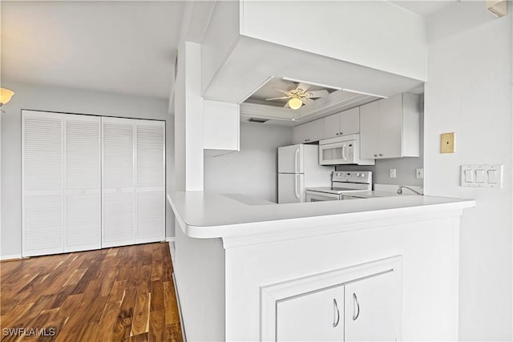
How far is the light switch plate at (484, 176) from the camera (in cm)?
143.5
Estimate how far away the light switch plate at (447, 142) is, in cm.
161.5
